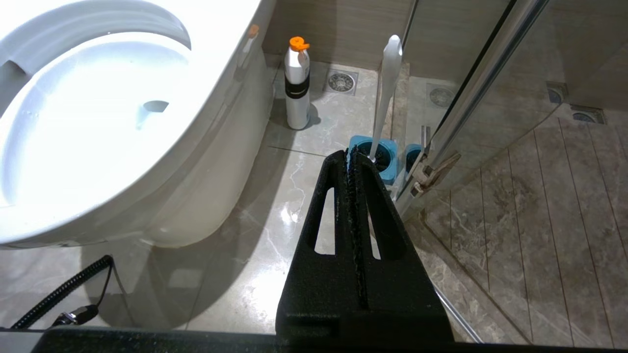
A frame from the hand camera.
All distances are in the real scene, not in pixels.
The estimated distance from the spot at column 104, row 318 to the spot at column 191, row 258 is 20.8 cm.
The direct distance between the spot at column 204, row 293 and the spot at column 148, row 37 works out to 52.8 cm.
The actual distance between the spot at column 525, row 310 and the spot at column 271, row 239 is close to 56.7 cm.
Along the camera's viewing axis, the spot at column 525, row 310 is 65.0 cm out.
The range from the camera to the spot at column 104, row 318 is 66.4 cm.
